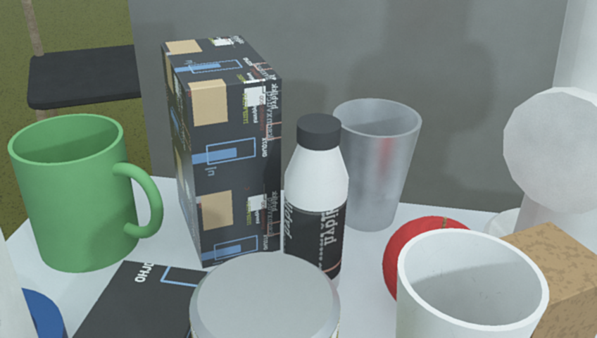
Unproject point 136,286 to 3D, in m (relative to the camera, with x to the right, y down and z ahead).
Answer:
(-0.115, 0.083, 0.376)

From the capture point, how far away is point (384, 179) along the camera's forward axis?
0.443 metres

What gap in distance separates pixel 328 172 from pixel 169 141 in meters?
0.455

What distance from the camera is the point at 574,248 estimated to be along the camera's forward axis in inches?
12.81

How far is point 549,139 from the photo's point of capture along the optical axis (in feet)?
1.130

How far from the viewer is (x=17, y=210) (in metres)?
1.820

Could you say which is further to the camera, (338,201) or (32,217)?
(32,217)

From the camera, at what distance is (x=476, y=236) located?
0.982ft

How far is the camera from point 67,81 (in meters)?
1.615

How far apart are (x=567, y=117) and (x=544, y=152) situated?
3.0 centimetres

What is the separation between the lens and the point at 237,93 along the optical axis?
0.365 meters

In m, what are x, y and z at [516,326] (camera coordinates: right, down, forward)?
(0.100, 0.072, 0.243)

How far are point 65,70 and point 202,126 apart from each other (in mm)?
1506

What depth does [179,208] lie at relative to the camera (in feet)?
1.654

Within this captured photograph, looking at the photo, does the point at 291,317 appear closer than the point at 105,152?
Yes

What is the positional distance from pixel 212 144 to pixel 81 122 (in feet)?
0.452

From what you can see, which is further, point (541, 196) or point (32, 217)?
point (32, 217)

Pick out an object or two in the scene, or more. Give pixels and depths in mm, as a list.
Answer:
- box (225,145): 383 mm
- bottle (316,195): 358 mm
